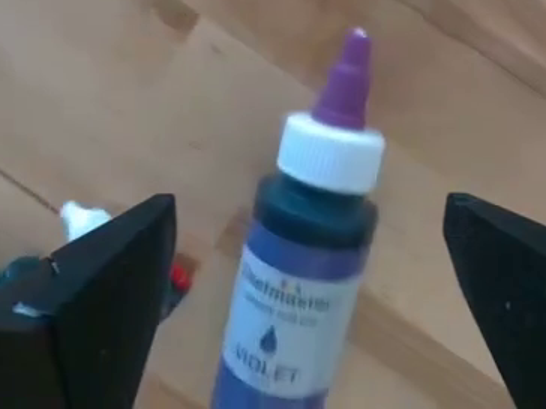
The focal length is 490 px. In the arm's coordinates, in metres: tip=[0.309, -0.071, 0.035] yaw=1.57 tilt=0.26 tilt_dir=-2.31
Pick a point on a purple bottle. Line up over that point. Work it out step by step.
Purple bottle: pixel (314, 214)
Spot straight below the gripper: (332, 193)
Gap right in the image ≈ -0.004 m
Gap up in the image ≈ -0.005 m
Image right, in the arm's axes = (cos(yaw), sin(yaw)) = (cos(1.57), sin(1.57)) = (0.001, 1.000)
Image up, in the arm's axes = (-sin(yaw), cos(yaw)) = (-1.000, 0.001)
Move = gap right × image right + gap up × image up = -0.004 × (0.001, 1.000) + (-0.005) × (-1.000, 0.001) = (0.005, -0.004) m
Target = tip + move = (0.309, -0.071) + (0.005, -0.004) = (0.314, -0.075) m
Distance to move = √(0.005² + (-0.004)²) = 0.006 m
Lined up before moving (within 0.02 m)? 0.006 < 0.02, so yes
